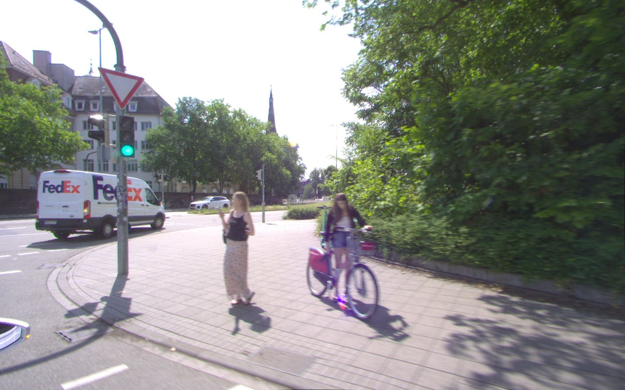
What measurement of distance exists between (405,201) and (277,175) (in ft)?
200

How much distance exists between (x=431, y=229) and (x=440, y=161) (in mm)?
1266

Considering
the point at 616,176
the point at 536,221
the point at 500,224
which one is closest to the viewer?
the point at 616,176

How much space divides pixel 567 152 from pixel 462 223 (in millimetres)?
2361

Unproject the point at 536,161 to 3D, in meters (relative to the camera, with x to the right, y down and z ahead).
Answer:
(3.58, -0.61, 5.12)

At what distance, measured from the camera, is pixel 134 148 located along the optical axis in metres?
6.49

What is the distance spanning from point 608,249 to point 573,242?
0.37 m

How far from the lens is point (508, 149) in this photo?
221 inches

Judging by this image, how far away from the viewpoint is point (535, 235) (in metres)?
4.73

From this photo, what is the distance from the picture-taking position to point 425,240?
6.38 m

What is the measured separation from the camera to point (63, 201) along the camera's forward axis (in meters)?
11.4

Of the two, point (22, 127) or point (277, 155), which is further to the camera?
point (277, 155)

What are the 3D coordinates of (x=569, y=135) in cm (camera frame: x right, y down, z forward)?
(444, -110, 553)

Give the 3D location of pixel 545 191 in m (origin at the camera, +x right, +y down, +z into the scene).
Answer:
(3.51, -0.14, 4.83)

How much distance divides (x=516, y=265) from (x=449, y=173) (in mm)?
2644

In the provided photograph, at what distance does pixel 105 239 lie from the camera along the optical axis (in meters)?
12.3

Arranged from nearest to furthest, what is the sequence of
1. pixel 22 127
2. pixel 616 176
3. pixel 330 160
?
pixel 616 176
pixel 330 160
pixel 22 127

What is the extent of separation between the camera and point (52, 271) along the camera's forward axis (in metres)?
7.07

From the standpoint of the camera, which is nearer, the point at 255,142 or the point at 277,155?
the point at 255,142

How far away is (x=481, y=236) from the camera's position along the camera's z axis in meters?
5.37

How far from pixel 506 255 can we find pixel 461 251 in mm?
802

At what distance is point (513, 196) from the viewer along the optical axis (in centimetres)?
514

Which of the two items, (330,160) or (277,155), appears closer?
(330,160)
